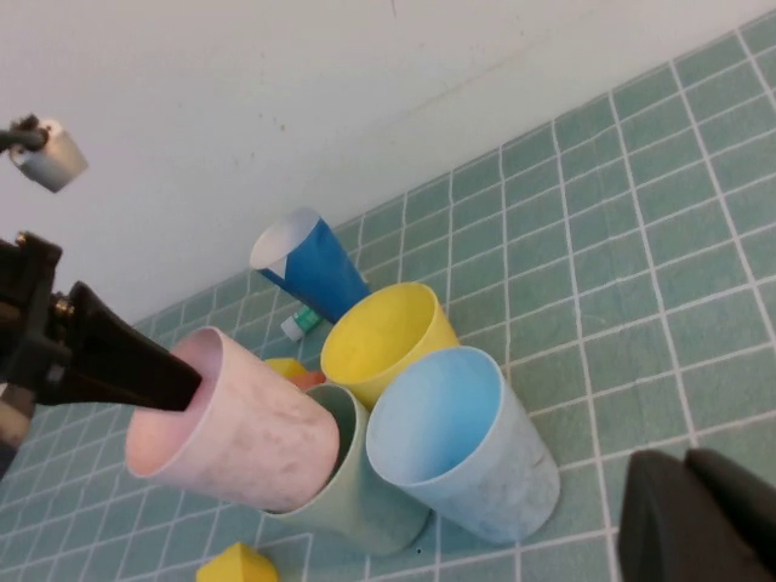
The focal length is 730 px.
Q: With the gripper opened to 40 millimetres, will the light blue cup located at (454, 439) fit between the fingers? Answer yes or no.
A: No.
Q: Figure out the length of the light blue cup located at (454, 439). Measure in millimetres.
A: 103 millimetres.
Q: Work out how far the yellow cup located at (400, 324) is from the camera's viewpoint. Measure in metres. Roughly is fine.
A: 0.46 metres.
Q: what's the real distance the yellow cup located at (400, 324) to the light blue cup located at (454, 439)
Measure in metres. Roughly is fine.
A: 0.09 metres.
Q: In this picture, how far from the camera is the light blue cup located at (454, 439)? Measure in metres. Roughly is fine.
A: 0.40 metres.
